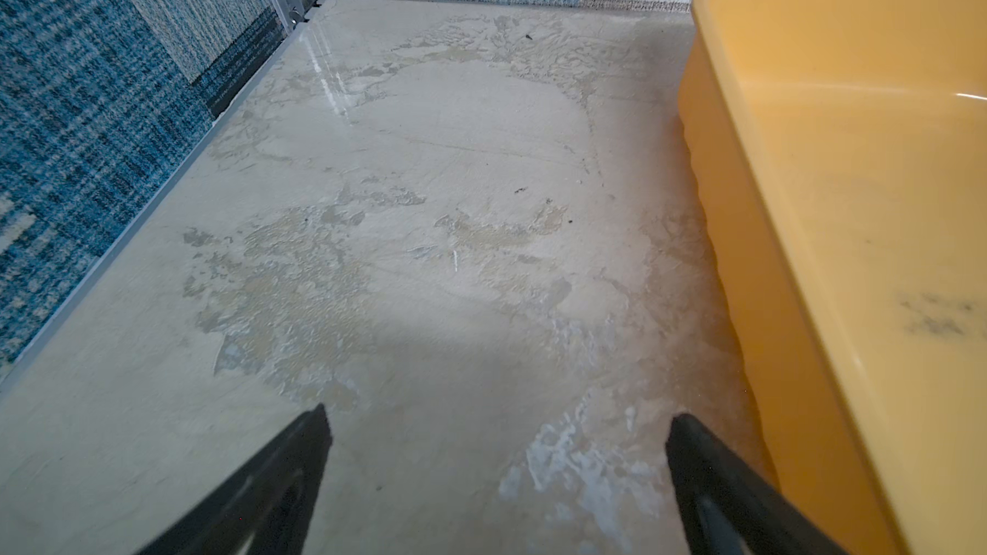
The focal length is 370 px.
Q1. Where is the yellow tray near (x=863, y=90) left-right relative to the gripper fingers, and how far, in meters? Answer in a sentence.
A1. For the fingers to line up with the yellow tray near (x=863, y=90), the hand should shift 0.250 meters to the right.

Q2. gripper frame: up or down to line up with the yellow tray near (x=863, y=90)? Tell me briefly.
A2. Move up.

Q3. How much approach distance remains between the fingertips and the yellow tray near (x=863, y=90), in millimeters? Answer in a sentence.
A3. The fingertips would draw even with the yellow tray near (x=863, y=90) after a forward move of 204 millimeters.

